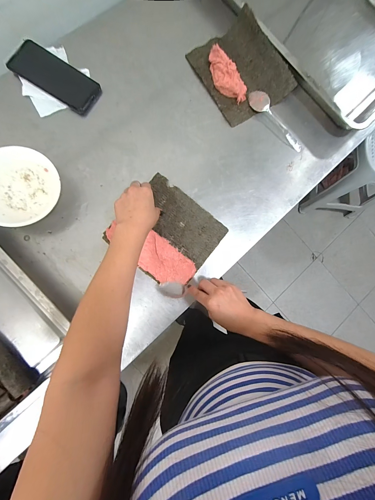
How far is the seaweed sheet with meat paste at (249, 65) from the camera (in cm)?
50.7
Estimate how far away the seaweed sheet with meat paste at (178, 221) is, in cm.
46.7
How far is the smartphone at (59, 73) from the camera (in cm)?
46.0
